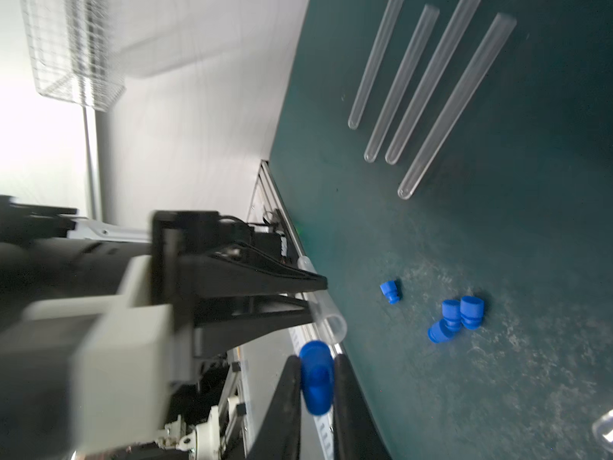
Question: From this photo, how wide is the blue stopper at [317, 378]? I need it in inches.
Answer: Probably around 0.4 inches.

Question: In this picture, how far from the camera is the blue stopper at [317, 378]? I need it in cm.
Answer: Approximately 8.4 centimetres.

